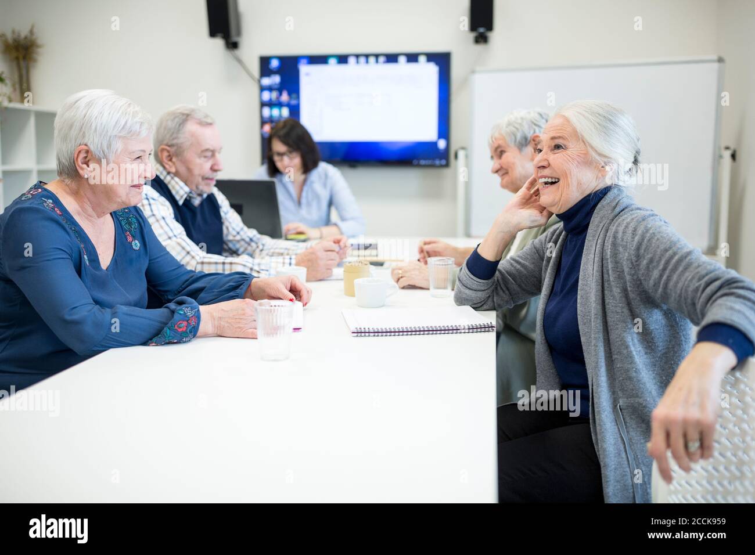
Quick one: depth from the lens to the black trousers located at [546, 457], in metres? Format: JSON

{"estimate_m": 2.007}

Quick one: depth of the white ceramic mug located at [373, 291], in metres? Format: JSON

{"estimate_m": 2.391}

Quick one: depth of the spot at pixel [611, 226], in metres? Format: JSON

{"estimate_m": 2.035}

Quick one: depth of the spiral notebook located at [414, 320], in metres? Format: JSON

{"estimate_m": 2.227}

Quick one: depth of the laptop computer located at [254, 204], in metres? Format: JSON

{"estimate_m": 3.451}

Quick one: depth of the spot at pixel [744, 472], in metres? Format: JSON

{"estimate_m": 1.683}

